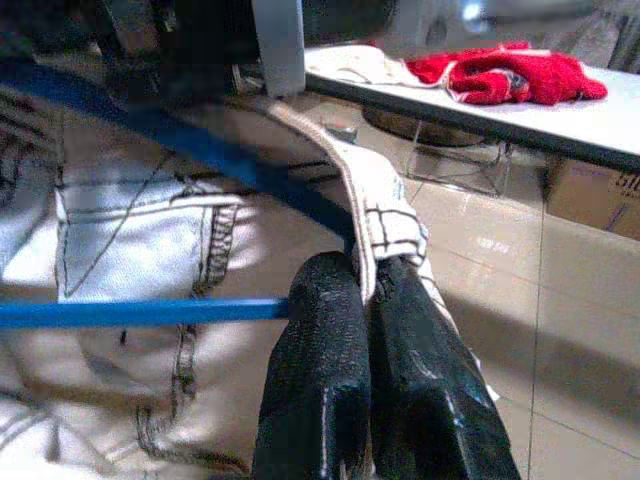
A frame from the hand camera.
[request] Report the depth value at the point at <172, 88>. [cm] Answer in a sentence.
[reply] The z-distance from the camera to the point at <172, 88> is 10.0 cm.
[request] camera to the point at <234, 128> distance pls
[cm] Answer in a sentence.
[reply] From the viewpoint of this photo, the point at <234, 128> is 11.4 cm away.
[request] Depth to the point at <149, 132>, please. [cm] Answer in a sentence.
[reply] The point at <149, 132> sits 11.0 cm from the camera.
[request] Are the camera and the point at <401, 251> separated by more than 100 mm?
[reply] no
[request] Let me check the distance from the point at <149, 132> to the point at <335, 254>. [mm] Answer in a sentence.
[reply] In the real scene, the point at <149, 132> and the point at <335, 254> are separated by 64 mm, point to point.
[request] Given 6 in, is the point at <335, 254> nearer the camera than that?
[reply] yes
